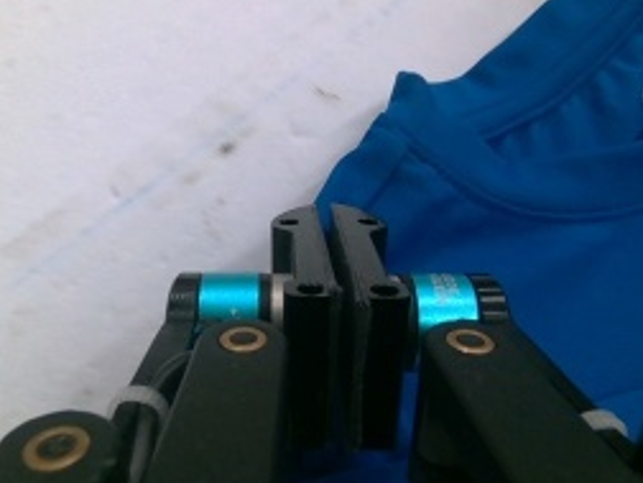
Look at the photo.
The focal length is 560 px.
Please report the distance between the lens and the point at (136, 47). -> About 15.1 cm
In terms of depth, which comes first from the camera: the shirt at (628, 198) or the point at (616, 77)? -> The shirt at (628, 198)
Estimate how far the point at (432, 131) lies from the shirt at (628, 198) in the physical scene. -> About 4.9 cm
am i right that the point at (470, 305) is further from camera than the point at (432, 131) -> No
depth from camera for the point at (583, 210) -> About 12.9 cm
